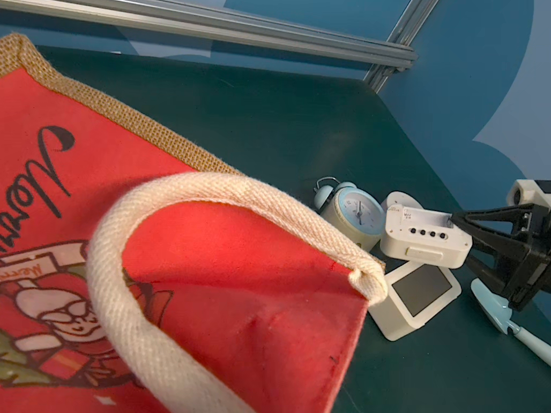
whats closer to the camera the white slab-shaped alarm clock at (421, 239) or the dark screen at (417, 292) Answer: the white slab-shaped alarm clock
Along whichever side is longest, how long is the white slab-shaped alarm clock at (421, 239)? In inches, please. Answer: 4 inches
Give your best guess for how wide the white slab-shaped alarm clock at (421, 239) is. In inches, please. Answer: 2 inches
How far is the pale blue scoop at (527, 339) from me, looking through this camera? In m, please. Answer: 0.57 meters
